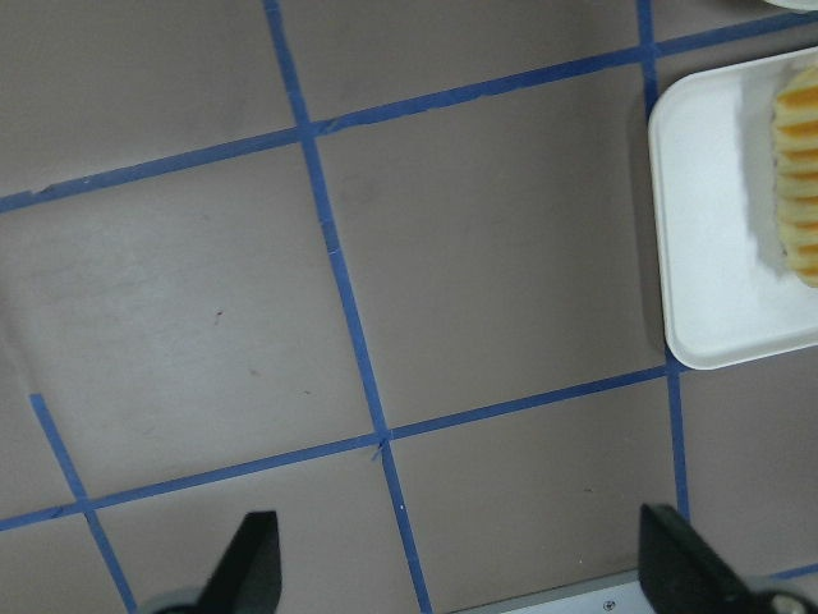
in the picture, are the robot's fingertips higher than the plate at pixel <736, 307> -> No.
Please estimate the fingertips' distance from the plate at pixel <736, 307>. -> 39.2 cm.
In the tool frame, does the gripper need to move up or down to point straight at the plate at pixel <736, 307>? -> Up.
